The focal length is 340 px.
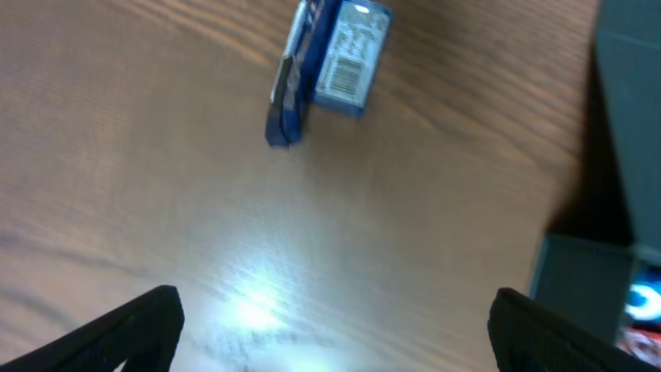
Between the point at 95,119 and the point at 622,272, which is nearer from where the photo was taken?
the point at 622,272

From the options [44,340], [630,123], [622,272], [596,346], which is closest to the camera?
[596,346]

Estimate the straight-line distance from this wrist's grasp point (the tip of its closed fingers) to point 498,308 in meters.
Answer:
0.046

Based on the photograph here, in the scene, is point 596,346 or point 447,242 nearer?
point 596,346

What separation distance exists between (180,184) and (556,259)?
0.286 meters

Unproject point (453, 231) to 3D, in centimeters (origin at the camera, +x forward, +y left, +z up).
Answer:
(26.3, -9.5, -3.6)

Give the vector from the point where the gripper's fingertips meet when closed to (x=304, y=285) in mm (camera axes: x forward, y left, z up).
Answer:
(165, 21, -43)

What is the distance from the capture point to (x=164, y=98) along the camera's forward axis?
0.845 ft

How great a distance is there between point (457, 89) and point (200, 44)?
203mm

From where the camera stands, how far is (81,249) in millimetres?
256

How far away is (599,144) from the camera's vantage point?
265 millimetres

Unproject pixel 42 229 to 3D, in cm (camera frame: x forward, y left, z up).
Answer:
(25.5, 22.3, -3.3)

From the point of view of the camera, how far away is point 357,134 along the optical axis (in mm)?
261

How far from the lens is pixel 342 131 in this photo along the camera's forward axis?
261mm

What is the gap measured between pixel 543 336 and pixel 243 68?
0.252m

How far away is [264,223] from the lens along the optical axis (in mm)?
259

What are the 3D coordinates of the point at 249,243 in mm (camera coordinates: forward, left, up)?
(259, 65, -44)

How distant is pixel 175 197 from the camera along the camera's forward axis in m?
0.258

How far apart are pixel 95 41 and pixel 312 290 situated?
25.5 cm

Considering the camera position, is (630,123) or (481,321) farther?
(481,321)

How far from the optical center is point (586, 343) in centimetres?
6.2

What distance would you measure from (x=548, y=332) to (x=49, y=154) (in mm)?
327

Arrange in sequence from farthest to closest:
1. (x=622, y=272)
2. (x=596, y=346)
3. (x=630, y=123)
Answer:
1. (x=630, y=123)
2. (x=622, y=272)
3. (x=596, y=346)

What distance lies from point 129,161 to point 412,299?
0.800 ft

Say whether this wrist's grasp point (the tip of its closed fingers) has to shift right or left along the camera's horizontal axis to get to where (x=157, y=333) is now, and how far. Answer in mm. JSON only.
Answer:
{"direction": "left", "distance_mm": 43}

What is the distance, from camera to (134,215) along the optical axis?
25.7 cm

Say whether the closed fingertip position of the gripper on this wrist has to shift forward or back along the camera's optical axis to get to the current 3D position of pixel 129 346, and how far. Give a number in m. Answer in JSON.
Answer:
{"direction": "back", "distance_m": 0.021}
